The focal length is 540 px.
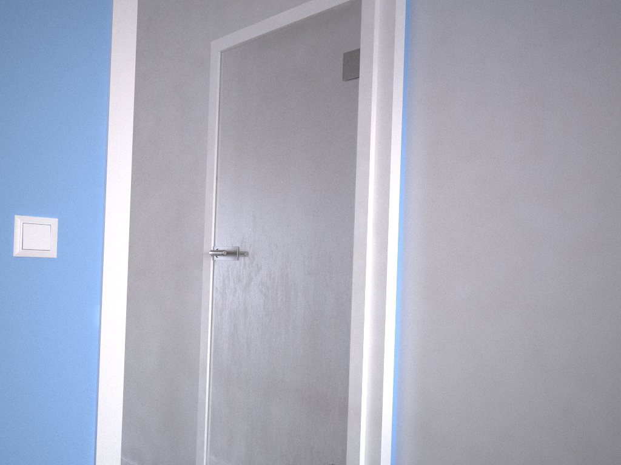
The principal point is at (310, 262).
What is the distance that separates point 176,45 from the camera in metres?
3.07

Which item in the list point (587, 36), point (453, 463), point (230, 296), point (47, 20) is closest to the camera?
point (47, 20)

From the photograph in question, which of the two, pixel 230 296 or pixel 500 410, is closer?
pixel 500 410

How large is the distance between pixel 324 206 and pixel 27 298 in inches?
45.9

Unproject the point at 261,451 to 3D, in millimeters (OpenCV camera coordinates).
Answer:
(-202, 779, 2199)

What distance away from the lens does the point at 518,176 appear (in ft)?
5.24

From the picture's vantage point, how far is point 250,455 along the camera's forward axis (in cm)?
224

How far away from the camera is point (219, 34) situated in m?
2.76

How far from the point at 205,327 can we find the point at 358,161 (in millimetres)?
1074

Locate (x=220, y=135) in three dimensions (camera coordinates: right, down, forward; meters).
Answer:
(-0.41, -0.57, 2.44)

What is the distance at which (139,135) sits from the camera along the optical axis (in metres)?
3.38

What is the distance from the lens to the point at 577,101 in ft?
4.88

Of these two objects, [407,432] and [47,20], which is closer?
[47,20]

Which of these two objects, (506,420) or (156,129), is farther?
(156,129)

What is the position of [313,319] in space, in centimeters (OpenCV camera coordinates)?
(1, 22, 203)

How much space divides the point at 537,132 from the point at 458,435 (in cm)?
96

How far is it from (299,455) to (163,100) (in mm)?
2192

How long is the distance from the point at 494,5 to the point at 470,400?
4.06 ft

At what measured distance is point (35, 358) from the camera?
107 centimetres

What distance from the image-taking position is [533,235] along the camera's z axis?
5.12ft

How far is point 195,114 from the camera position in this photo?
9.54 feet

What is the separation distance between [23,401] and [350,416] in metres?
1.12

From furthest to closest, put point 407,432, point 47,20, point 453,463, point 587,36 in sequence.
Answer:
point 407,432 → point 453,463 → point 587,36 → point 47,20
